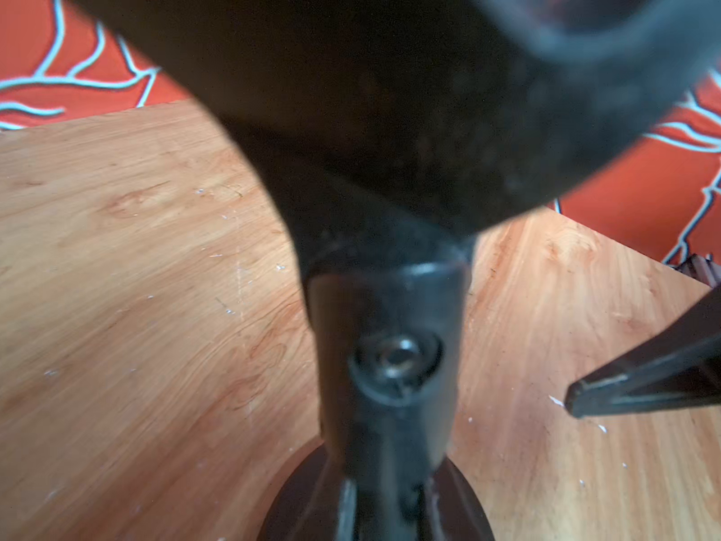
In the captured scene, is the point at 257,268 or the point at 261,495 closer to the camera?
the point at 261,495

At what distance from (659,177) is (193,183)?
597 millimetres

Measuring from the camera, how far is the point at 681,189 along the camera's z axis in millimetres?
385

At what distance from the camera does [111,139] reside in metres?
0.33

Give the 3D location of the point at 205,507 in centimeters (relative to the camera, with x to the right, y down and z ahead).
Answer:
(-7.1, 10.3, 15.1)

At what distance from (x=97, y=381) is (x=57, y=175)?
20.5 centimetres

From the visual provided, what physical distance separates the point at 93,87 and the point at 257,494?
0.45 m

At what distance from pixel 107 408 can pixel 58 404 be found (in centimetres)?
2.2

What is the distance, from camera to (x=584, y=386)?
0.09 meters

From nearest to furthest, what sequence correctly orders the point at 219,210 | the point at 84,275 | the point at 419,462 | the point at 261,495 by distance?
the point at 419,462
the point at 261,495
the point at 84,275
the point at 219,210

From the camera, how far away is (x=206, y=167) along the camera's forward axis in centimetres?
33.1

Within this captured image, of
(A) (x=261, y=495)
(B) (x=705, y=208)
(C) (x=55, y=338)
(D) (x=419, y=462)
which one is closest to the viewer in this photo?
(D) (x=419, y=462)

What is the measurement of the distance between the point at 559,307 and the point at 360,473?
0.30 meters

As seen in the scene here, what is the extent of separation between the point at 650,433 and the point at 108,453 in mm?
339

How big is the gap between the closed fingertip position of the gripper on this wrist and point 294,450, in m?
0.10

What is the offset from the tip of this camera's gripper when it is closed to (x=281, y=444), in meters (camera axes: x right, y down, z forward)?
(-0.051, 0.041, 0.076)

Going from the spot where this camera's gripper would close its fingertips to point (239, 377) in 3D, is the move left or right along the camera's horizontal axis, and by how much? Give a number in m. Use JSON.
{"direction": "left", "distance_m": 0.081}

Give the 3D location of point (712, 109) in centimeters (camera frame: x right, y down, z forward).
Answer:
(43.7, -18.7, 33.2)

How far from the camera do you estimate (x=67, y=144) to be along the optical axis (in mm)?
313

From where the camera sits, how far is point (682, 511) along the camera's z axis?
0.18 metres

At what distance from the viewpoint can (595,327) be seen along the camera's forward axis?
27.1 cm

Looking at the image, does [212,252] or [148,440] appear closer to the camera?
[148,440]

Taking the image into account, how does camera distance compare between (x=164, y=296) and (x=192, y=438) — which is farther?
(x=164, y=296)

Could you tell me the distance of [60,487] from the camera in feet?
0.49

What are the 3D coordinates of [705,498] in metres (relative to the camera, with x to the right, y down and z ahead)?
(0.228, 0.141, 0.183)

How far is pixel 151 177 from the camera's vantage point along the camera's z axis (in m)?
0.30

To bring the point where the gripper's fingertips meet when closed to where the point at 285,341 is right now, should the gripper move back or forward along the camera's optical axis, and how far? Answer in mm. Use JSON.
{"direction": "forward", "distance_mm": 117}
